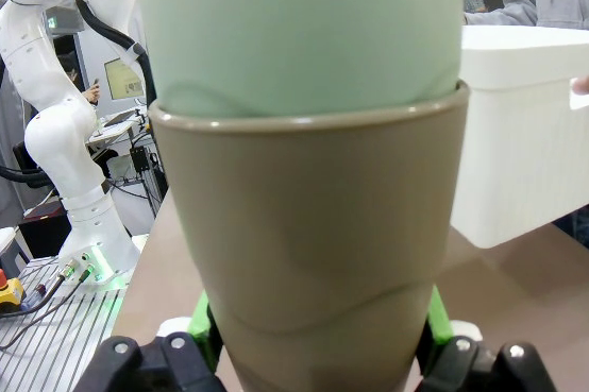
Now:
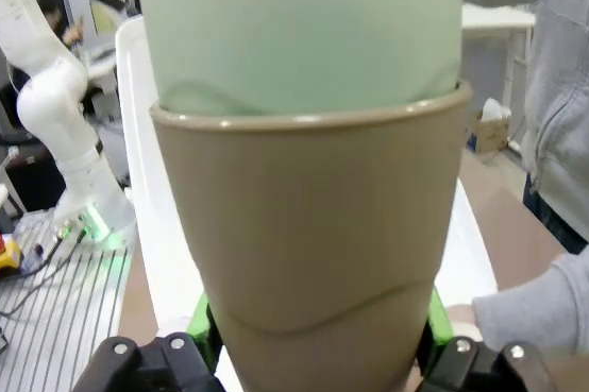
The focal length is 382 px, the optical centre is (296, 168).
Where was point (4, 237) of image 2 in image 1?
[8, 278]
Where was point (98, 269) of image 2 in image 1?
[99, 309]
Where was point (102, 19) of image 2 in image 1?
[118, 86]
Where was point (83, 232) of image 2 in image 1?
[86, 272]
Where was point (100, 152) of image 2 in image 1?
[106, 192]
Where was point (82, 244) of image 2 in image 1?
[85, 285]
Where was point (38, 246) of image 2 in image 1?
[42, 287]
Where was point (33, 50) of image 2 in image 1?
[43, 85]
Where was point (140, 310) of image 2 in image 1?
[131, 333]
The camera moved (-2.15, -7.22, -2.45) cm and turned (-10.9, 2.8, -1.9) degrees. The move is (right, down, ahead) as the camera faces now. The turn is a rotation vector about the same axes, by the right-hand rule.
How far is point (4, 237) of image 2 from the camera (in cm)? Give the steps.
Match in image 1: (8, 278)
Lens distortion: too large to triangulate
Depth ~ 86.5 cm
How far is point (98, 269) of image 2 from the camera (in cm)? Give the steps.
Match in image 1: (99, 309)
Lens distortion: too large to triangulate
Depth ~ 72.2 cm
